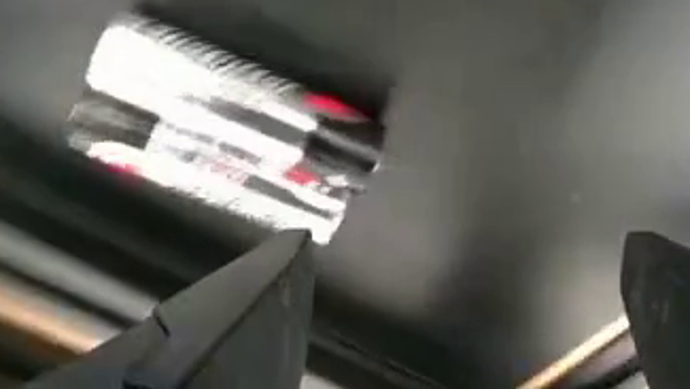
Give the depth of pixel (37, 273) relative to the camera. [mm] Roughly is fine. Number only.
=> 154
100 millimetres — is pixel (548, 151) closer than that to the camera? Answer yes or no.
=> No
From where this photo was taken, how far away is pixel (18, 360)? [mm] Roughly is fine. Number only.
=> 169
